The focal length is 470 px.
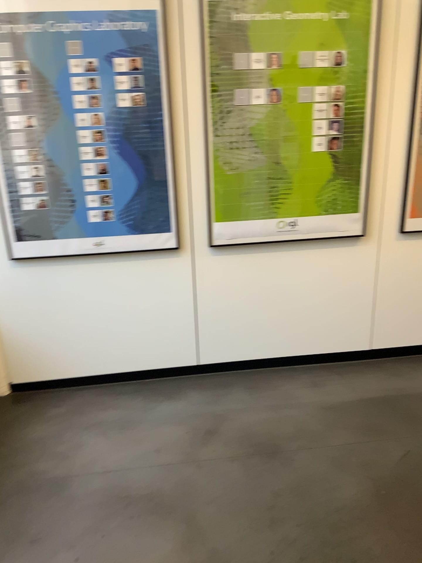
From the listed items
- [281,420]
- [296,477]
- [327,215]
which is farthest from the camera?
[327,215]

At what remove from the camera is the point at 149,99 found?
2.40 metres

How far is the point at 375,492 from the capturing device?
6.55 feet

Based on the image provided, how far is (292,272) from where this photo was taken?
282 cm

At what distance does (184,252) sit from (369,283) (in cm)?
116

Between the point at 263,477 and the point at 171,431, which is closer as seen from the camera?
the point at 263,477

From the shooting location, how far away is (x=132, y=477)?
213 centimetres

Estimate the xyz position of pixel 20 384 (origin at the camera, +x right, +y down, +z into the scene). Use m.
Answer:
(-1.16, 0.67, 2.85)

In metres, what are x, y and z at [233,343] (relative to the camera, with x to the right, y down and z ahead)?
(0.14, 0.43, 2.94)

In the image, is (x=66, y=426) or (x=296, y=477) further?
(x=66, y=426)

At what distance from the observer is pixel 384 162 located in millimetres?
2668

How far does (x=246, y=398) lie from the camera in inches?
107

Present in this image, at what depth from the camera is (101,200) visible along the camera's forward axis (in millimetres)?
2535

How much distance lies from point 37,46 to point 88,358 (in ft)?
5.65

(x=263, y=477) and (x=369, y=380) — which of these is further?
(x=369, y=380)

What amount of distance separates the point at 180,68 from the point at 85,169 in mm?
712

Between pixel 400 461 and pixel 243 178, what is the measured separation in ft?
5.31

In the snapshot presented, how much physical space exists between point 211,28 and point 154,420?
6.73 feet

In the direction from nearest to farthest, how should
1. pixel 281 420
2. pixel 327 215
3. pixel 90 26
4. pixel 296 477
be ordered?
pixel 296 477 < pixel 90 26 < pixel 281 420 < pixel 327 215

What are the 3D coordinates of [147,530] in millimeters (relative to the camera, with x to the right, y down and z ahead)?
(-248, 1005, 1850)

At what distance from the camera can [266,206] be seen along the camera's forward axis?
2654mm

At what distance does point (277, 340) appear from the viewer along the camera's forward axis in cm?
296

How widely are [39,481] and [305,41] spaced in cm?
249
